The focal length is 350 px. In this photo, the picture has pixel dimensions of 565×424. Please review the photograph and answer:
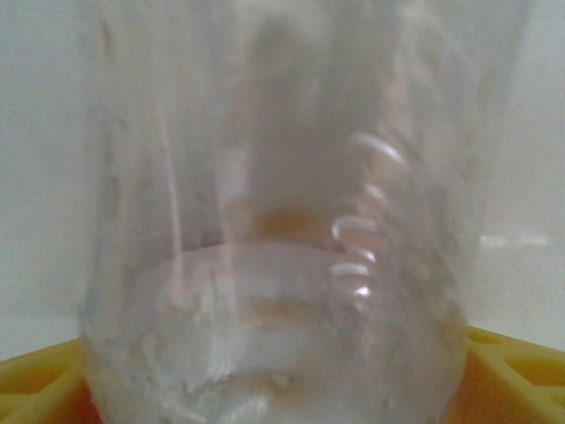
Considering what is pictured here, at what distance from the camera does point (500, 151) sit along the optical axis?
0.082 metres

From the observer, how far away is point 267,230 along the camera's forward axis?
0.090 m

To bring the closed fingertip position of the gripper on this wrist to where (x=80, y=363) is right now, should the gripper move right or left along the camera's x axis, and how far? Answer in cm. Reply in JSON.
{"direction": "left", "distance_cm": 4.2}

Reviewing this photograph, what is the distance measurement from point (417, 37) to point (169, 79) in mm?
55

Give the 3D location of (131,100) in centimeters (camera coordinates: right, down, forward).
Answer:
(-3.5, -2.6, 8.0)

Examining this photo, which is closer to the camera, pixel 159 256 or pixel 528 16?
pixel 528 16

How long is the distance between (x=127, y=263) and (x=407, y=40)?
88 millimetres

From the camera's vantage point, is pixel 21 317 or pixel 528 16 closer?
pixel 528 16

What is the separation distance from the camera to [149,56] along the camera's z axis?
7.7cm

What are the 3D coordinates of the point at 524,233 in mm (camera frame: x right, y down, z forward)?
(63, 6, 90)

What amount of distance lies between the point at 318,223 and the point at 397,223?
0.067ft

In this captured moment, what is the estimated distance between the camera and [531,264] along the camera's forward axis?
0.093 meters

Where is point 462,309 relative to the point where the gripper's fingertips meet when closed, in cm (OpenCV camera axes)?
(4.9, -0.7, 0.4)

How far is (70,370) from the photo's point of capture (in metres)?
0.067

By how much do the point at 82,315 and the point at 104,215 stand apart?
3.4 centimetres

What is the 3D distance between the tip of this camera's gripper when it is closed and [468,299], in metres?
0.052

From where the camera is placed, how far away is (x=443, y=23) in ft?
0.237

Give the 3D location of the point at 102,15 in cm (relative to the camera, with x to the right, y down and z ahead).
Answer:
(-3.9, -4.2, 7.4)

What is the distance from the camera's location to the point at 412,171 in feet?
0.273

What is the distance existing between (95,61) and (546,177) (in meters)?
0.110

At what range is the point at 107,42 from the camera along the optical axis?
75mm

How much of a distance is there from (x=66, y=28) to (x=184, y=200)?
0.045 metres

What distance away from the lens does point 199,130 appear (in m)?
0.083
